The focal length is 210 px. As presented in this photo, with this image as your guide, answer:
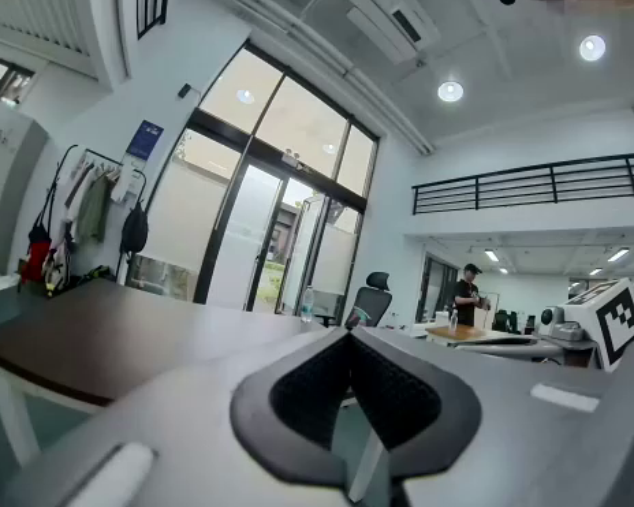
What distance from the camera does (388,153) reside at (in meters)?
4.075

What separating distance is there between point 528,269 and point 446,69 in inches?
257.84

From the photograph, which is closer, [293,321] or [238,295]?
[293,321]

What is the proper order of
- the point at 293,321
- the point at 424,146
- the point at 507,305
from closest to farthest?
the point at 293,321, the point at 424,146, the point at 507,305

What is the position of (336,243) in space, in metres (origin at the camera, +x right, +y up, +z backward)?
(0.364, 0.176, -3.834)

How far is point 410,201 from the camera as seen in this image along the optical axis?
4602 mm

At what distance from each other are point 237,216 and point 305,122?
207.0 cm

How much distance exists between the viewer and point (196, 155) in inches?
97.71

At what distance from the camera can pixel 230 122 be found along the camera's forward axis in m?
2.632

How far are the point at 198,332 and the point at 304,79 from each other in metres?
4.309

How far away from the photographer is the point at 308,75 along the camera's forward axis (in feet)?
10.106

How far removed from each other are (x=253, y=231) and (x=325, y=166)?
1.787 metres

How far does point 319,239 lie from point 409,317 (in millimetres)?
3204

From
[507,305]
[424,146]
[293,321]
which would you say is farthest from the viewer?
[507,305]

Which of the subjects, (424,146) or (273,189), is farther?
(424,146)

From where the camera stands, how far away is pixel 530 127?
7.780ft

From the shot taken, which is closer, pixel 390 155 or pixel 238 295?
pixel 238 295

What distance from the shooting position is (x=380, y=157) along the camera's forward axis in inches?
163.36

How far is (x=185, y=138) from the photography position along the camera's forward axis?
235.8 cm

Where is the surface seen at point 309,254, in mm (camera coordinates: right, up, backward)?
(-130, -25, -3539)

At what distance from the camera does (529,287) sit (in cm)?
483.4

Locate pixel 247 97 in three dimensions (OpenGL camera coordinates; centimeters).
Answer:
(-117.4, 239.8, -270.3)

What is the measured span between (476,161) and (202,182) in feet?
16.903
